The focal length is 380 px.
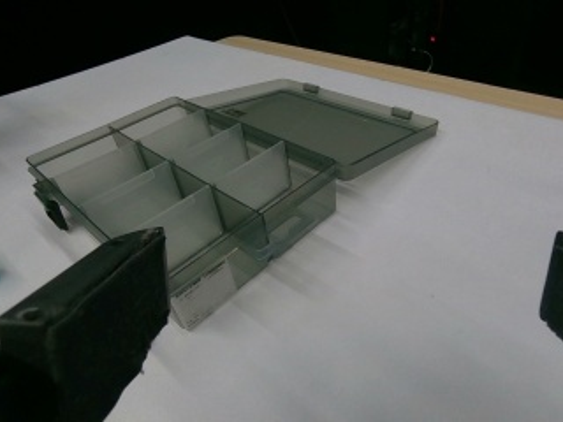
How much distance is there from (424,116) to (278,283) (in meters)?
0.215

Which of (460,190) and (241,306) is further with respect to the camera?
(460,190)

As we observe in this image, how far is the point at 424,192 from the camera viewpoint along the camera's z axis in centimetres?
27.0

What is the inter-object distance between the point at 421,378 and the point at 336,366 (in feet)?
0.128

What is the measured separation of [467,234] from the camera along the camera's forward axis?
0.233 m

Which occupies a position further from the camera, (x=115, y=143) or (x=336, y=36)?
(x=336, y=36)

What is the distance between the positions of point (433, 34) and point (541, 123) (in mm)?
1295

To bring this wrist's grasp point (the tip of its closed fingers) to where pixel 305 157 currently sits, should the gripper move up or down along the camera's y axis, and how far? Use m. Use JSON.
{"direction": "up", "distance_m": 0.043}

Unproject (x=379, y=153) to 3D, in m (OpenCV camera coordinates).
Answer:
(0.070, -0.041, 0.268)

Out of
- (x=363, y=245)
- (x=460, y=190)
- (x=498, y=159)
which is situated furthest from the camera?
(x=498, y=159)

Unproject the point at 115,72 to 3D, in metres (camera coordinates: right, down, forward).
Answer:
(-0.238, -0.199, 0.573)

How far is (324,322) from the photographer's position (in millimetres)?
201

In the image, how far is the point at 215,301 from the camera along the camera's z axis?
213mm

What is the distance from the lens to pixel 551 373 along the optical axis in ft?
0.519

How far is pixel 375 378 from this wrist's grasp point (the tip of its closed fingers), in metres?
0.097

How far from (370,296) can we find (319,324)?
0.108ft

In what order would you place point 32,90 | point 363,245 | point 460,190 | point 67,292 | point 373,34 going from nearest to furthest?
point 67,292 → point 363,245 → point 460,190 → point 32,90 → point 373,34

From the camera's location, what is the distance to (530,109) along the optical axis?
0.360 meters

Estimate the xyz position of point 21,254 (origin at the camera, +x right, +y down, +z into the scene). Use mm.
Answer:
(-179, 30, 281)

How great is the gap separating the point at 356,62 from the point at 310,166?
0.347 meters

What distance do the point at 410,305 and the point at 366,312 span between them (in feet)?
0.079

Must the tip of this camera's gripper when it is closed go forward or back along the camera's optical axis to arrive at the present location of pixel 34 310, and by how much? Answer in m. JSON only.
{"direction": "back", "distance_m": 0.051}

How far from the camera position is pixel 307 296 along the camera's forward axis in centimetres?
21.6

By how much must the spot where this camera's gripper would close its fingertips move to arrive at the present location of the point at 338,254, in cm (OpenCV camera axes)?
(1.7, 2.0, 12.6)

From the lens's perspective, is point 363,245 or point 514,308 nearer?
point 514,308

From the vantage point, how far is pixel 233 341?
0.200 meters

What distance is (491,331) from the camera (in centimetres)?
18.0
